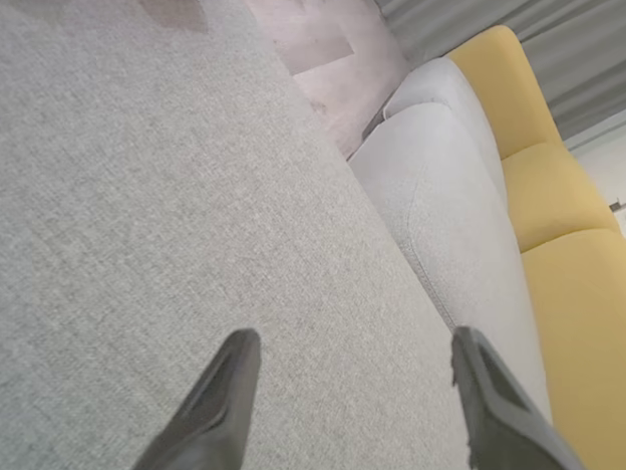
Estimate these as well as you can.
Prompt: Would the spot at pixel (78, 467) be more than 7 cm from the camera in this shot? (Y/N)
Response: Y

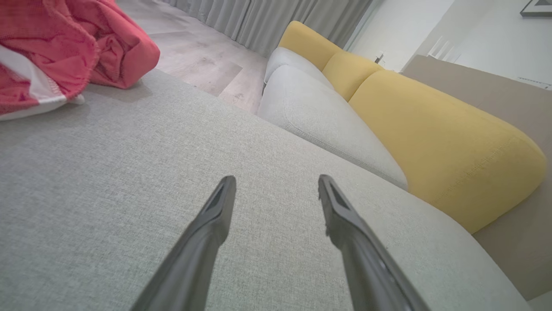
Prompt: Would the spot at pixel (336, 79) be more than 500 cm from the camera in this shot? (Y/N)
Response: N

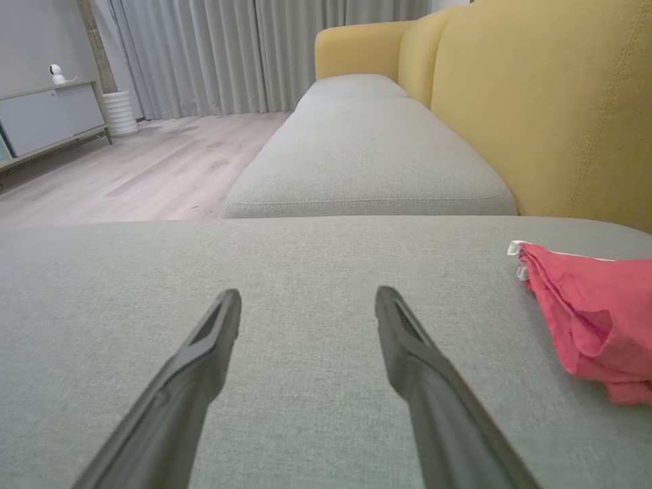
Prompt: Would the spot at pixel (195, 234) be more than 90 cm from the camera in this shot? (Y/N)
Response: N

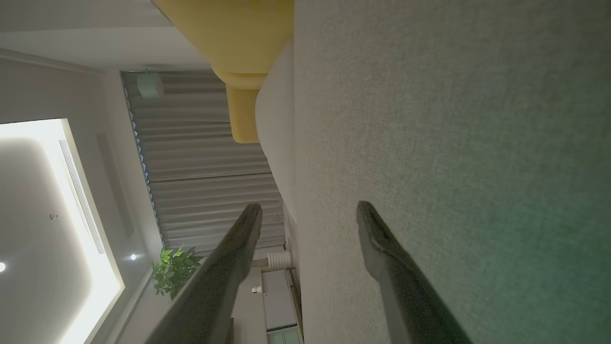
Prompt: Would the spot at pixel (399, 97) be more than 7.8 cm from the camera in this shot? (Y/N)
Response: Y

